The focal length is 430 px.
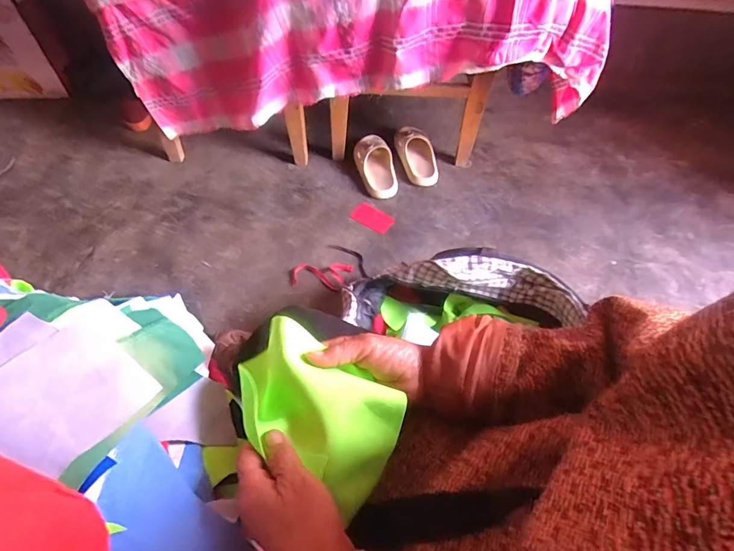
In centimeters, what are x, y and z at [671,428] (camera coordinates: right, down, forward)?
(16.8, 8.4, 23.9)

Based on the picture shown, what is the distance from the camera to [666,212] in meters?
1.135

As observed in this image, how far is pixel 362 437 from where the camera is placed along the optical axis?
1.167ft

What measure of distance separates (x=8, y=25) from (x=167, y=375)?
52.05 inches

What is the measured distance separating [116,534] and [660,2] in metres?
1.708

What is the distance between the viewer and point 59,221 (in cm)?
105.1

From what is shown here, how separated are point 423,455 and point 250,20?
834 mm

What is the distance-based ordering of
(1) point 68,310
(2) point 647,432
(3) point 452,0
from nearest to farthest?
1. (2) point 647,432
2. (1) point 68,310
3. (3) point 452,0

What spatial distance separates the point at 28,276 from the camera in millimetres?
956

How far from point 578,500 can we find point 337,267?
2.634 ft

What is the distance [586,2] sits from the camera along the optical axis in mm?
779

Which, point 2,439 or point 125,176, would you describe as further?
point 125,176

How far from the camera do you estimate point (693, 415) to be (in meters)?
0.229

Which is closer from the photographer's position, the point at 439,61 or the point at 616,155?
the point at 439,61

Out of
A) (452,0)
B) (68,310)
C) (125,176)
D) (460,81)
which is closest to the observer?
(68,310)

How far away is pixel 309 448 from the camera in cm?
34.1

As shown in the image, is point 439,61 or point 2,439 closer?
point 2,439

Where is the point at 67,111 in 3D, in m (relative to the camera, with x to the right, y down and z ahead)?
(-0.876, -0.480, 1.269)

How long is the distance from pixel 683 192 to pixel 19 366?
1.430 metres

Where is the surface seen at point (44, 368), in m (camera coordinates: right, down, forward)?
(-0.216, 0.062, 0.292)

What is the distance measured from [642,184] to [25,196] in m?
1.603

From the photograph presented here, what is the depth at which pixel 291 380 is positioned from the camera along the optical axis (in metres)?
0.365

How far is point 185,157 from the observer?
1170 millimetres
